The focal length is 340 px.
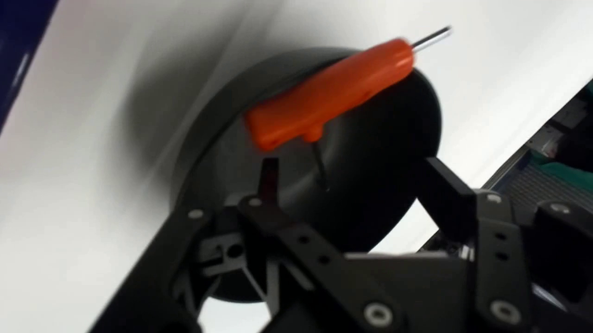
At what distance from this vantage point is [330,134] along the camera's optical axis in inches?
8.82

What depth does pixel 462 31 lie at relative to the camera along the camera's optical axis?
259mm

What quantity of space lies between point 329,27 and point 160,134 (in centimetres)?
10.8

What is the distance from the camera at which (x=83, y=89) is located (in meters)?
0.142

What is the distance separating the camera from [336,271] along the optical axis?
0.256 ft

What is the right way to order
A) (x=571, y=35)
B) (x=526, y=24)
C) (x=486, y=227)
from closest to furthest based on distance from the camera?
(x=486, y=227) < (x=526, y=24) < (x=571, y=35)

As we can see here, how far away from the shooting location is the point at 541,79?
1.299 ft

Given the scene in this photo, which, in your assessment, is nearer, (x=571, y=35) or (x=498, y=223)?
(x=498, y=223)

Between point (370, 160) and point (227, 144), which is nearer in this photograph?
point (227, 144)

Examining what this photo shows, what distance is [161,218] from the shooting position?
0.675 feet

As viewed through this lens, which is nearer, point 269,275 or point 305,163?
point 269,275

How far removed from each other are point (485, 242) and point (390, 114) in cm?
12.4

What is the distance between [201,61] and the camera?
0.531 ft

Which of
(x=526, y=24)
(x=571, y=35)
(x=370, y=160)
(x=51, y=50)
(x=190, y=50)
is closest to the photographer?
(x=51, y=50)

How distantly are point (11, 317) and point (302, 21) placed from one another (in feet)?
0.748

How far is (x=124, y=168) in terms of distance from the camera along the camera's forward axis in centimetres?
17.3

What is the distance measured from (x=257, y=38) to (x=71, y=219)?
0.434ft

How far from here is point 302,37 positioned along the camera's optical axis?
0.603 ft

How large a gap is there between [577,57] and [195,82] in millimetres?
479

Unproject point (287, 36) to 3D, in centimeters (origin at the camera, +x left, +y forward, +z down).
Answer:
(0.6, 17.9, -6.9)

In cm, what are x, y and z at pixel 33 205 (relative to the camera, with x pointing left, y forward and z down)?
(12.4, 15.9, 1.8)

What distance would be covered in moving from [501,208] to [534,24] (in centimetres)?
28.4

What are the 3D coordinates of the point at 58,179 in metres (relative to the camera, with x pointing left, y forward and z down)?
(0.112, 0.158, 0.005)
